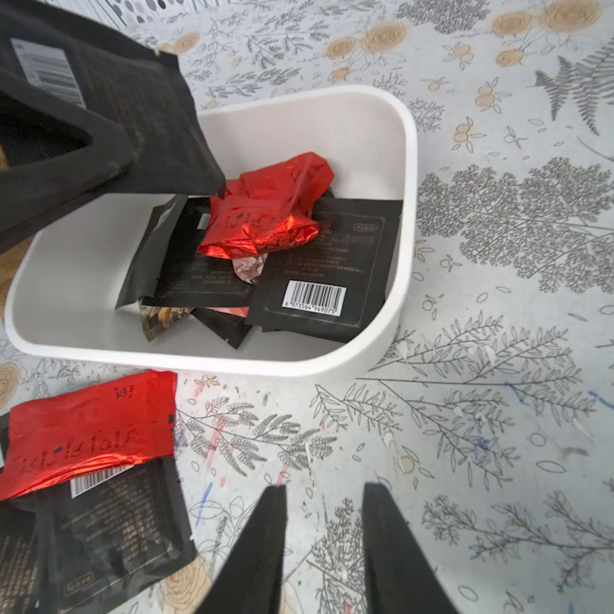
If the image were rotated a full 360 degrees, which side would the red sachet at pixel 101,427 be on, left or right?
left
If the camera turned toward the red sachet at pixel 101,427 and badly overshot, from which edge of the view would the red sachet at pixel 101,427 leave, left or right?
right
